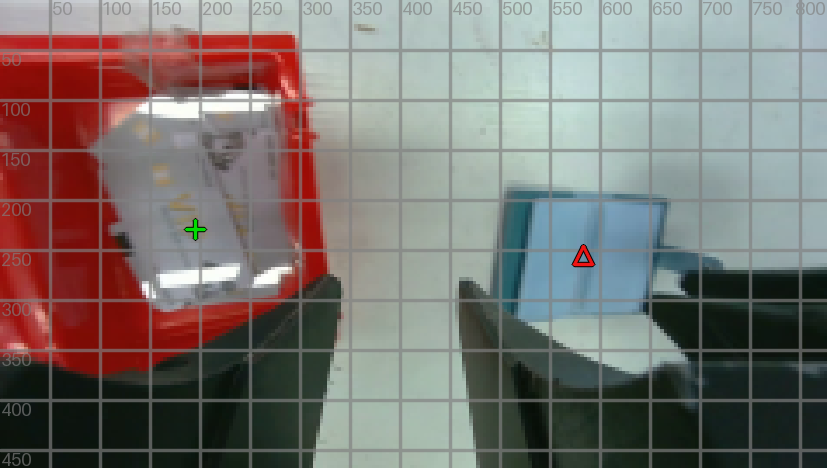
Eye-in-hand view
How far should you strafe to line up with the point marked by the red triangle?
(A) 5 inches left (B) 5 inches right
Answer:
B
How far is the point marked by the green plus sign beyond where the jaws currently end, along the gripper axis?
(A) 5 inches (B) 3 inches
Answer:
B
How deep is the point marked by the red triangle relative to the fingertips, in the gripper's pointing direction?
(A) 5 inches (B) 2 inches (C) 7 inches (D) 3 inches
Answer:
A
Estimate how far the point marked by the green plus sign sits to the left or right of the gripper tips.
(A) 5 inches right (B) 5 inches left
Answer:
B
